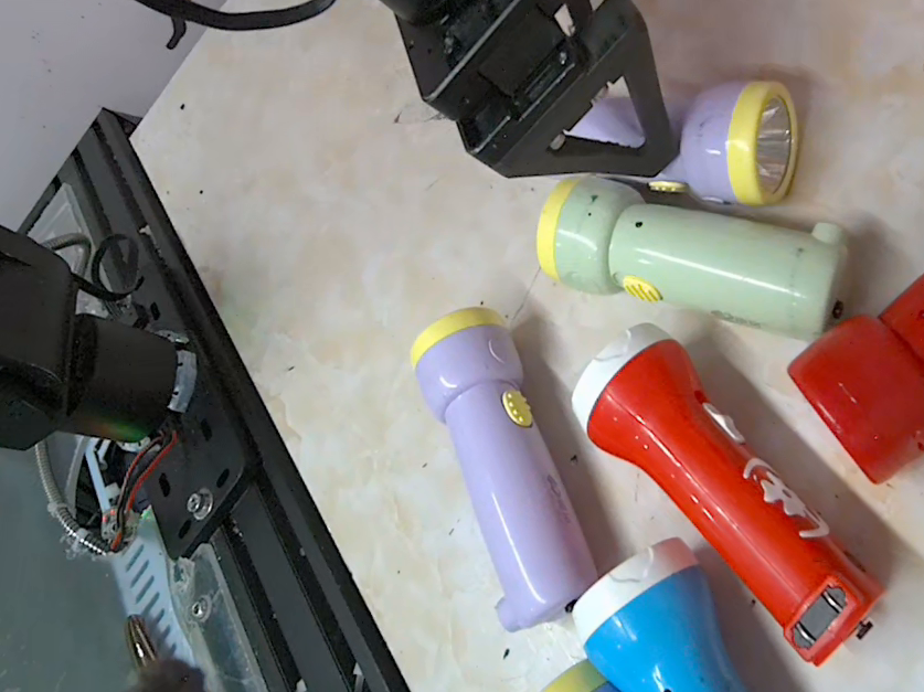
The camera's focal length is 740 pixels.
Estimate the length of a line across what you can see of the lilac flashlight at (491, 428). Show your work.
Actual span ≈ 12.1 cm
Edge pixels: (452, 312), (555, 617)
Apparent span = √((555 − 452)² + (617 − 312)²) = 322 px
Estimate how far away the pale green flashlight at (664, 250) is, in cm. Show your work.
Actual span ≈ 11.9 cm
Edge pixels: (539, 226), (838, 285)
Apparent span = √((838 − 539)² + (285 − 226)²) = 305 px
Depth = focal length × actual span / apparent span = 740 × 11.9 / 305 = 28.9 cm
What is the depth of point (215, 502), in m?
0.407
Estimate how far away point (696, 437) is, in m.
0.257
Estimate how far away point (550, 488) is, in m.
0.291
